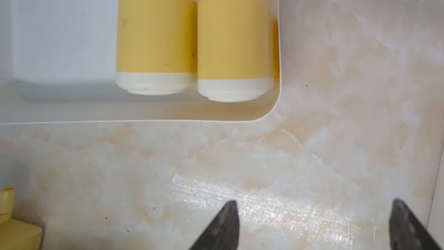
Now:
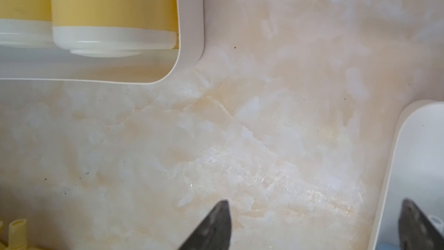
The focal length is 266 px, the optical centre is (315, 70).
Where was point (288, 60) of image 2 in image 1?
[353, 96]
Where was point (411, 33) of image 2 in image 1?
out of view
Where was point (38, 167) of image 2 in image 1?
[99, 206]
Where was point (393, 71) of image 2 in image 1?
[438, 103]
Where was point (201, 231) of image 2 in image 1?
on the gripper
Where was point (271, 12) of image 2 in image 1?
[338, 56]
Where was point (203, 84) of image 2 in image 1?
[276, 118]
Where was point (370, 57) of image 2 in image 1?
[420, 92]
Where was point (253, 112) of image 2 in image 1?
[322, 141]
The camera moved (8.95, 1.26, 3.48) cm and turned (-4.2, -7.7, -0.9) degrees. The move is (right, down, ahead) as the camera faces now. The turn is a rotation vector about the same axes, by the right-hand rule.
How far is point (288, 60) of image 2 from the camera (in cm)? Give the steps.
Same point in image 1: (353, 96)
Lens distortion: small
Corrected for the turn = (353, 96) rotated by (4.2, 7.7, 0.9) degrees = (390, 78)
Disparity in x = 390 - 288 = 102 px
Pixels from centre = 390 - 315 = 75 px
Depth = (focal length * move right - pixels from centre * move ahead) / disparity = (266 * 8.95 - 75 * 3.48) / 102 = (2380.7 - 261) / 102 = 2119.7 / 102 = 20.8 cm
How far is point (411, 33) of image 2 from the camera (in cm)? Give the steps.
Same point in image 1: out of view, so can't triangulate
Depth by eye: about 19.4 cm
